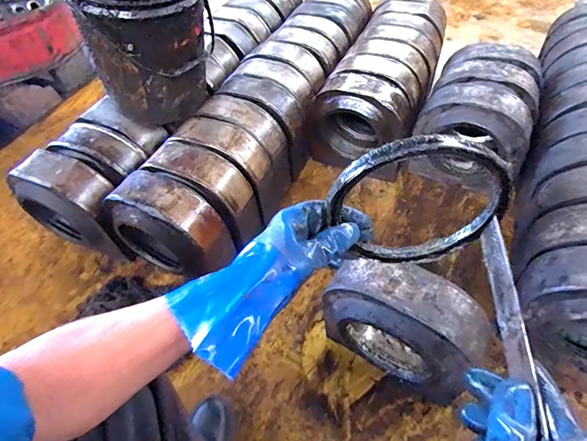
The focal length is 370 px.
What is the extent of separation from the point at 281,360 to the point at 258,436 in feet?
0.486

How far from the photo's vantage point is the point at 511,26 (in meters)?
1.610

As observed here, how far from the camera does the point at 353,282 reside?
66.5 centimetres

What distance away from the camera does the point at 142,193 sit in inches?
31.64

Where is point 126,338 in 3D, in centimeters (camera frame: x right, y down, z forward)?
(-15.6, 10.8, 37.0)

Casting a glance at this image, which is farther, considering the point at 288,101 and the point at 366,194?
the point at 366,194

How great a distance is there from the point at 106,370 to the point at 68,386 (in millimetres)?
30

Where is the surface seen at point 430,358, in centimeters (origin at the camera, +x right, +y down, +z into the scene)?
(22.3, 21.9, 62.3)

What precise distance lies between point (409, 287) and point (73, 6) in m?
0.810

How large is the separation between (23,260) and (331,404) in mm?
893

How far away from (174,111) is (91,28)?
0.277m

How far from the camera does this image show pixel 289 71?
1.081 meters

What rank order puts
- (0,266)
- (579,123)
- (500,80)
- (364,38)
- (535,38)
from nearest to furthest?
(579,123) → (500,80) → (0,266) → (364,38) → (535,38)

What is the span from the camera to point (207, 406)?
0.789 m

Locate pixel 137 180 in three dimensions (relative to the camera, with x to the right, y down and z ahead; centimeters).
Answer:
(-34.5, -9.1, 83.7)

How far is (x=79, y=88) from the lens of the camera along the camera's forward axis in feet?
4.880

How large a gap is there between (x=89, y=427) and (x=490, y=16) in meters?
2.087

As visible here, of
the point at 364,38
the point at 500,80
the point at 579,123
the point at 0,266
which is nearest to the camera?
the point at 579,123

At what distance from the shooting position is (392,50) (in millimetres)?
1093

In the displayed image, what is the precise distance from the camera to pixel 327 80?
106.9 centimetres

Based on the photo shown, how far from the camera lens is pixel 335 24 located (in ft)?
4.037

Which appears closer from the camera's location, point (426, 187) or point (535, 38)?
point (426, 187)

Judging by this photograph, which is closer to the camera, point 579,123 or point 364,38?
point 579,123
